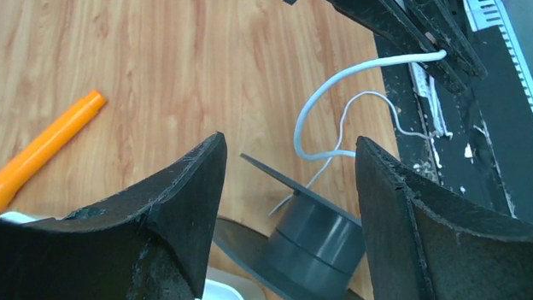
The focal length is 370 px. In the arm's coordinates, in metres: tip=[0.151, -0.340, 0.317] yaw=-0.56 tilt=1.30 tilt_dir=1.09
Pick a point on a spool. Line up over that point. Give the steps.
Spool: pixel (302, 260)
Spot straight below the gripper: (359, 215)
Gap right in the image ≈ -0.034 m
Gap up in the image ≈ -0.046 m
Image right, in the arm's axes = (cos(yaw), sin(yaw)) = (cos(-0.56), sin(-0.56)) = (0.847, -0.531)
Image up, in the arm's axes = (-sin(yaw), cos(yaw)) = (0.531, 0.847)
Move = gap right × image right + gap up × image up = -0.034 × (0.847, -0.531) + (-0.046) × (0.531, 0.847) = (-0.053, -0.021) m
Target = tip + move = (0.151, -0.340) + (-0.053, -0.021) = (0.098, -0.361) m
Length of the move = √((-0.053)² + (-0.021)²) = 0.057 m
Lined up before moving (within 0.02 m)? 0.057 ≥ 0.02, so no
